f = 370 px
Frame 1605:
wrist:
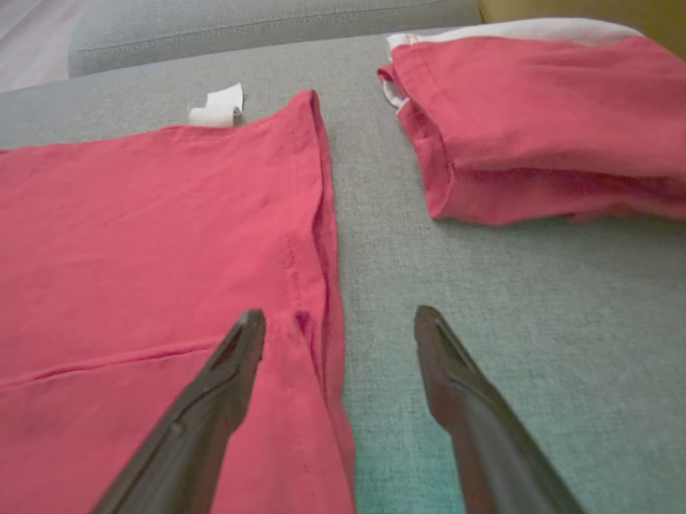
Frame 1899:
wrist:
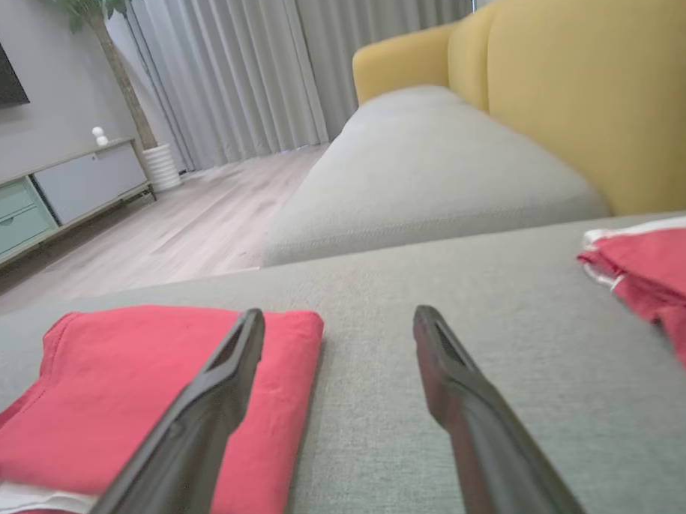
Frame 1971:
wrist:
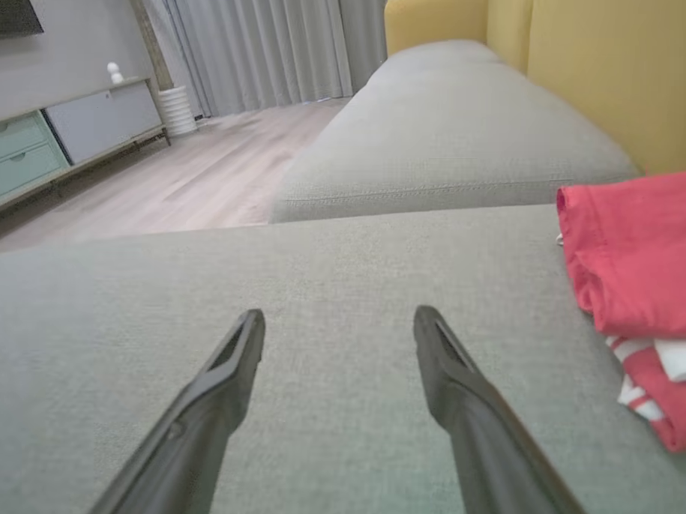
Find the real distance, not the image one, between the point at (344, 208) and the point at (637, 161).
426 millimetres
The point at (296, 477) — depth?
153 millimetres
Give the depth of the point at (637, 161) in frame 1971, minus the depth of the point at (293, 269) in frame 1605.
382 millimetres
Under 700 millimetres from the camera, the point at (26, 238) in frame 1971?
nope
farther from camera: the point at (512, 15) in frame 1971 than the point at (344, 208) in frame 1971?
yep
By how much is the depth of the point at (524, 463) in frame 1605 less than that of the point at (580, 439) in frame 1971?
88 millimetres
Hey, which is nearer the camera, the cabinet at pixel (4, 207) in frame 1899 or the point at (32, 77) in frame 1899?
the cabinet at pixel (4, 207) in frame 1899
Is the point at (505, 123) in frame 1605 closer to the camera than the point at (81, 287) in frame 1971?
yep
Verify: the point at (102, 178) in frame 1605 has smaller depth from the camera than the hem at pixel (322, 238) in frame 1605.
nope
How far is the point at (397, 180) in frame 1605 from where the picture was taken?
195 millimetres
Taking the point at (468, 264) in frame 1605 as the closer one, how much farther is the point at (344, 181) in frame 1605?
34 millimetres
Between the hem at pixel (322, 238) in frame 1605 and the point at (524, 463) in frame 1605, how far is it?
123 millimetres
